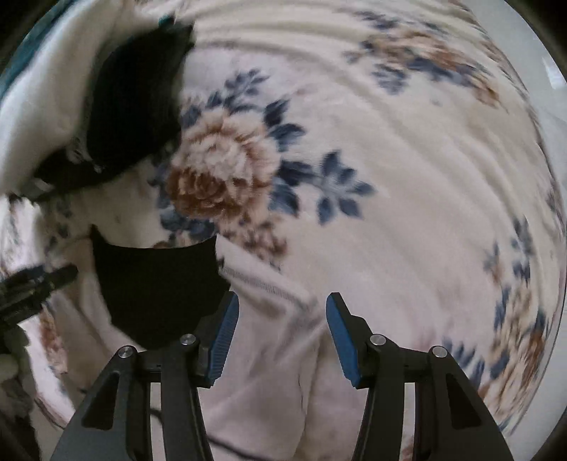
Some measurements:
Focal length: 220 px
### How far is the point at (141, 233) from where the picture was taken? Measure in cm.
I'd say 17.5 centimetres.

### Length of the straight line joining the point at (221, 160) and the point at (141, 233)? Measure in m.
I get 0.100 metres.

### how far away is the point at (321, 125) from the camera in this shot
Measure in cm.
It's roughly 17.1 centimetres from the lens.

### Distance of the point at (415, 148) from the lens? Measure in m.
About 0.163 metres from the camera.

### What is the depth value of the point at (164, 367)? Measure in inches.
2.4 inches from the camera.

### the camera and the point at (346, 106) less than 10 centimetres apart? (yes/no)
No

